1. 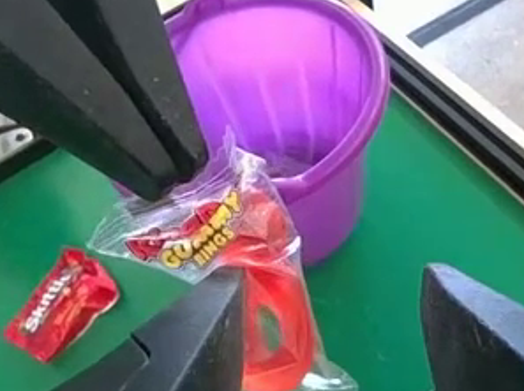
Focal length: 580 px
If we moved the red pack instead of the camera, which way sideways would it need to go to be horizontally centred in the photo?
right

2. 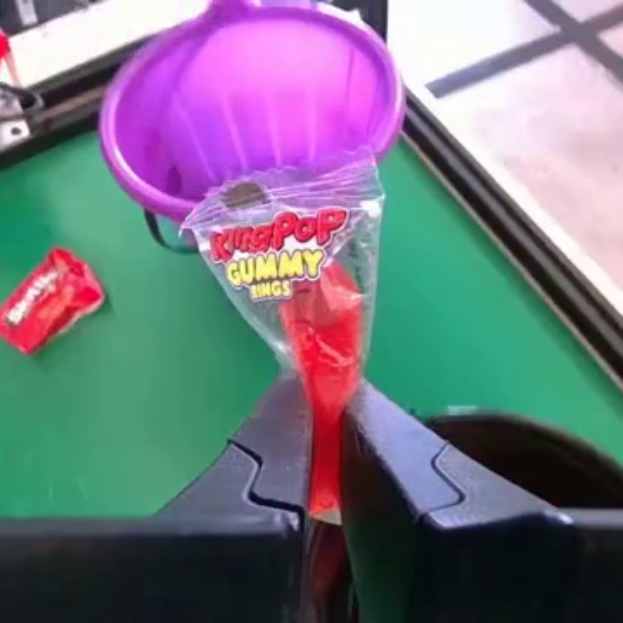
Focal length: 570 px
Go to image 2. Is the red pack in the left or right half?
left

